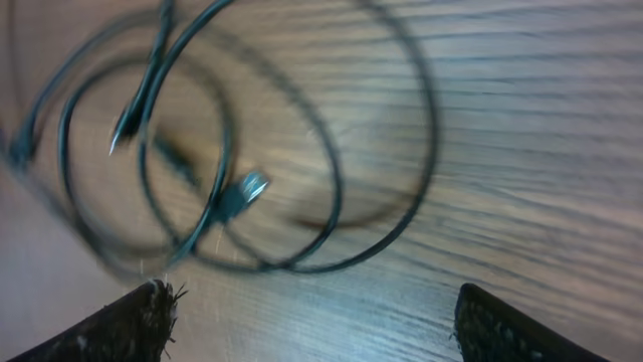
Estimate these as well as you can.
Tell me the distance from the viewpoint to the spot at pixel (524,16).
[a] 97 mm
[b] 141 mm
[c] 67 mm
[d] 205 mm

b

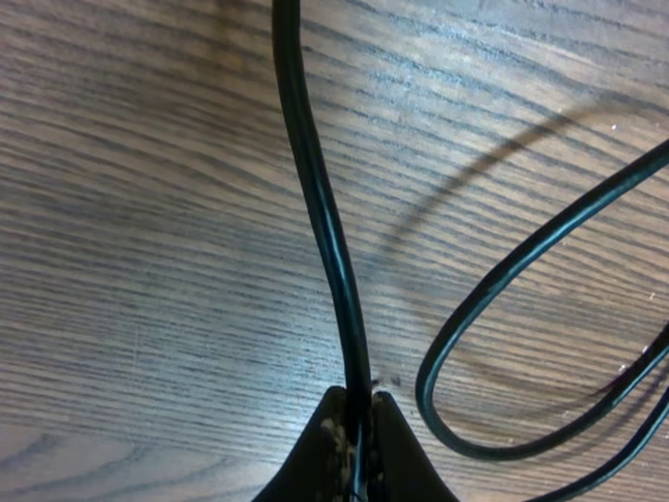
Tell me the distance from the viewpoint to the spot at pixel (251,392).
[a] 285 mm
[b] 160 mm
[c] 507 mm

b

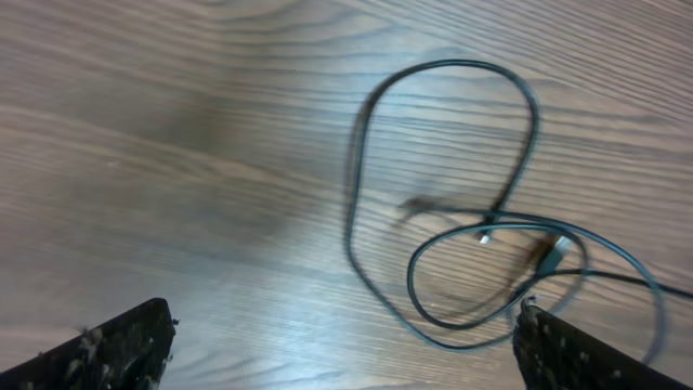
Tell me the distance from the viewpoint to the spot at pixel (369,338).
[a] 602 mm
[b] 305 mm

b

